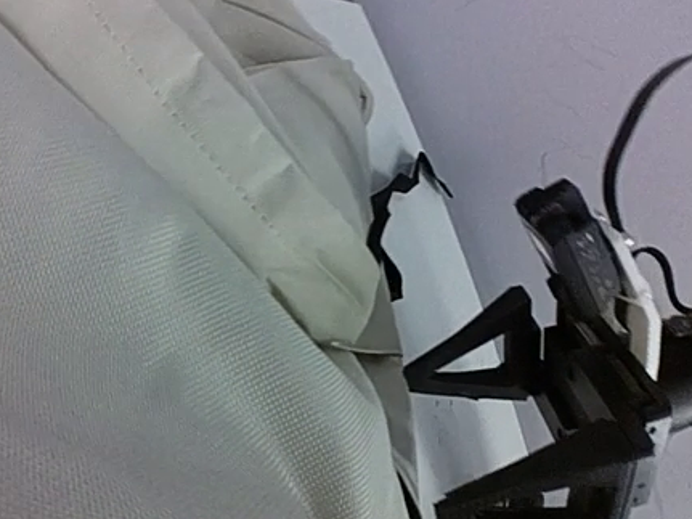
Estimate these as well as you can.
Estimate depth: the spot at <423, 169>. A rough figure will do. Answer in a sentence.
Answer: The camera is 571mm from the spot at <423, 169>.
Estimate depth: the spot at <554, 87>. A rough figure will do. Answer in a sentence.
Answer: The camera is 519mm from the spot at <554, 87>.
Estimate depth: the spot at <495, 434>. A rough figure will do. Answer in a sentence.
Answer: The camera is 546mm from the spot at <495, 434>.
Estimate depth: the spot at <628, 400>. A rough figure will do. Answer in a sentence.
Answer: The camera is 195mm from the spot at <628, 400>.
Estimate depth: the spot at <407, 95>. A rough figure will do. Answer in a sentence.
Answer: The camera is 604mm from the spot at <407, 95>.
Estimate depth: the spot at <646, 206>. A rough figure will do. Answer in a sentence.
Answer: The camera is 500mm from the spot at <646, 206>.
